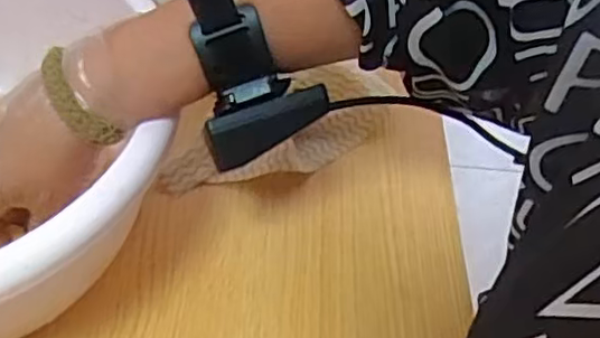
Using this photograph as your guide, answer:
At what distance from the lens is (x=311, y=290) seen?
0.449 meters

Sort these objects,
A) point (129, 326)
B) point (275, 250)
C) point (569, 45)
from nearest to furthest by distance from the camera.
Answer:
point (569, 45)
point (129, 326)
point (275, 250)

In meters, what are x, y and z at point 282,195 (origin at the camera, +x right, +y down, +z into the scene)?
(-0.013, 0.018, 0.496)

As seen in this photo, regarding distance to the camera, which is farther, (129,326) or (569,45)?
(129,326)

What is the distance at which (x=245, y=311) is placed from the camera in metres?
0.437

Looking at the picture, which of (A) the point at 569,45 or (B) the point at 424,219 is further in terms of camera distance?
(B) the point at 424,219

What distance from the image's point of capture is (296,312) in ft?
1.441

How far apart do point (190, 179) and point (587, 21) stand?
0.945ft

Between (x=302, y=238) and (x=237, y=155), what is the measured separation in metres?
0.112

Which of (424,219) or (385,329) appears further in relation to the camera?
(424,219)

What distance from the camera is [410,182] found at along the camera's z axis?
510mm

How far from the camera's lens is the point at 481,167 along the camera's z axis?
647 millimetres

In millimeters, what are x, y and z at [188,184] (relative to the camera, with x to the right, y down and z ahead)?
(-81, 11, 497)

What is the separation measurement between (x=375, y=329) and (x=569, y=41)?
21.0 cm

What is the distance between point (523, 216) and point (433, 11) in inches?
5.57

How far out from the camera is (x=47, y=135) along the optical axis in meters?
0.352

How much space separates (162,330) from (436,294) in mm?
171

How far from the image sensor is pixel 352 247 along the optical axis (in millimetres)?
471

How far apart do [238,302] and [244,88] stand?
5.59 inches

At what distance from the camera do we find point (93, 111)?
1.139ft

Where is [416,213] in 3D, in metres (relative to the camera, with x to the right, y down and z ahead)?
(0.078, 0.030, 0.493)

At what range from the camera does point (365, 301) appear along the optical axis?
448mm

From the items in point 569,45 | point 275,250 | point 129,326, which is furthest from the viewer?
point 275,250
